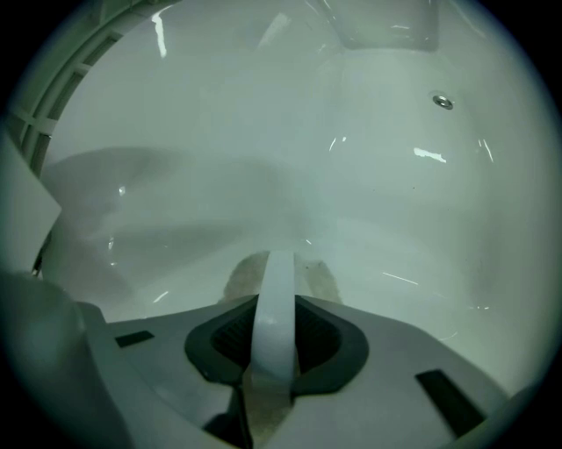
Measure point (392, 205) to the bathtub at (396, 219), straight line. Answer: 29mm
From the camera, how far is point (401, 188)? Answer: 204mm
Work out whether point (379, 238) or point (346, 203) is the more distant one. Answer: point (346, 203)
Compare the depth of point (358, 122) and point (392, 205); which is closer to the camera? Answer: point (392, 205)
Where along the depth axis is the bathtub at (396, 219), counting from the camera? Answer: 204mm
